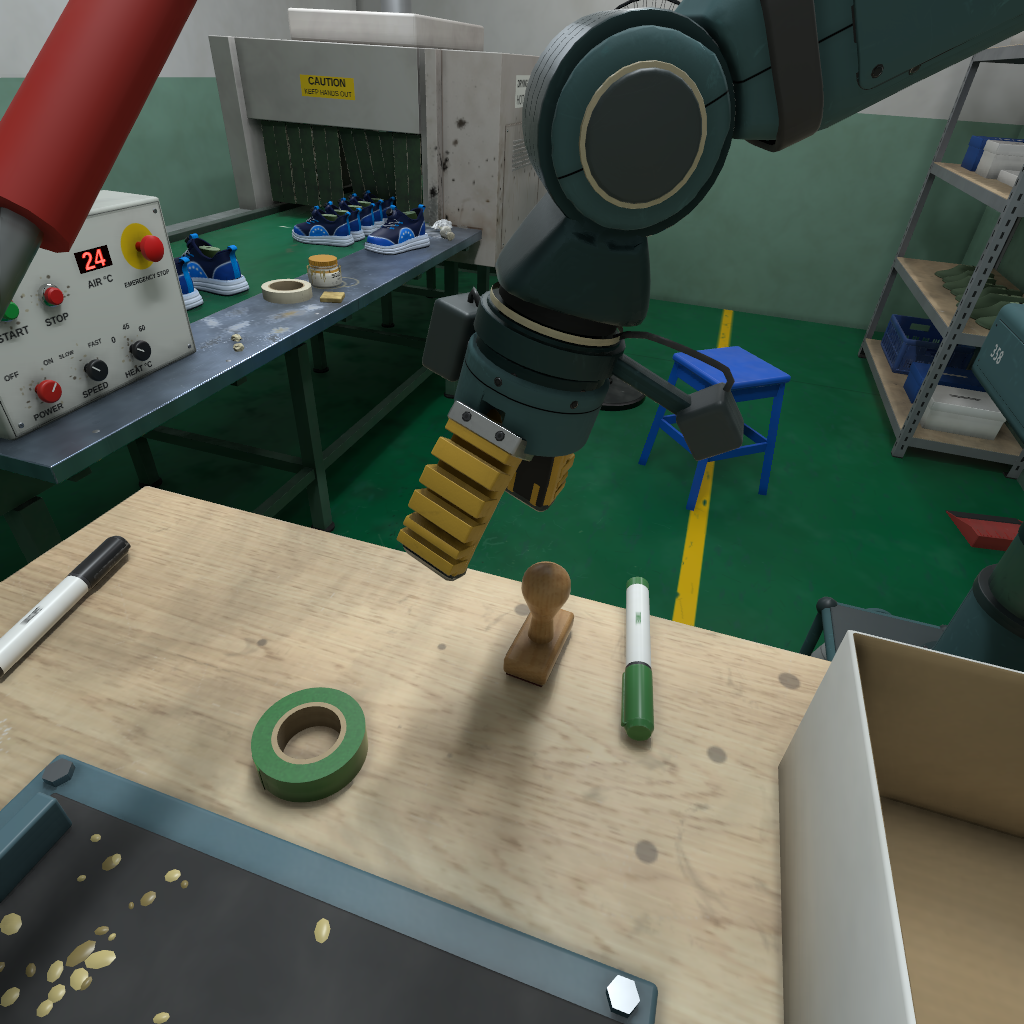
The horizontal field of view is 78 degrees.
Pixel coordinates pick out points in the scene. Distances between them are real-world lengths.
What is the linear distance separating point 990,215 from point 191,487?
13.279 ft

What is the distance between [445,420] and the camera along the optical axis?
263.1 centimetres

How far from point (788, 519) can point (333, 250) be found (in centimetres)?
175.2

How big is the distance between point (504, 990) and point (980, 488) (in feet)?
9.191

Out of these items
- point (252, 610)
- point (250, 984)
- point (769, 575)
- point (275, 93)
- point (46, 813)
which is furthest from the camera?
point (275, 93)

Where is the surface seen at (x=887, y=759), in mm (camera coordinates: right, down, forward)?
(204, 135, 343)

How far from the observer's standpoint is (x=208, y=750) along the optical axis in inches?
14.37

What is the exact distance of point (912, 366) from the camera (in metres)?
2.839

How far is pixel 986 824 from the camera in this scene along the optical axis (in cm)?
34.6

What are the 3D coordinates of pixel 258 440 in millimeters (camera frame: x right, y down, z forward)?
(-972, -274, 2420)

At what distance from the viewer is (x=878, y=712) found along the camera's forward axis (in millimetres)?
327

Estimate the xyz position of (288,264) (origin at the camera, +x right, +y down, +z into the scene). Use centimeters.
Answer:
(-65.7, -72.8, 185.7)

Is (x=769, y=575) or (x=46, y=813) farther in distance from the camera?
(x=769, y=575)

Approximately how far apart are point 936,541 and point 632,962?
2275 mm

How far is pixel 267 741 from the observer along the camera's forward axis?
1.150 ft

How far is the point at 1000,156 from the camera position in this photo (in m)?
2.457

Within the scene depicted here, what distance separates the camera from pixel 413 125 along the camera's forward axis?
81.34 inches

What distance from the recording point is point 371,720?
0.387 metres

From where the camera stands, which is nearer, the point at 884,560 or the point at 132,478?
the point at 884,560

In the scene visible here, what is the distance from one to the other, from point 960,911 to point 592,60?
0.408 m

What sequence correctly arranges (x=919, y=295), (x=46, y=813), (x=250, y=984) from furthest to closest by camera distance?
(x=919, y=295) > (x=46, y=813) > (x=250, y=984)

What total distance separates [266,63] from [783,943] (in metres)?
2.654

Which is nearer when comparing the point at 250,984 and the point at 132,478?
the point at 250,984
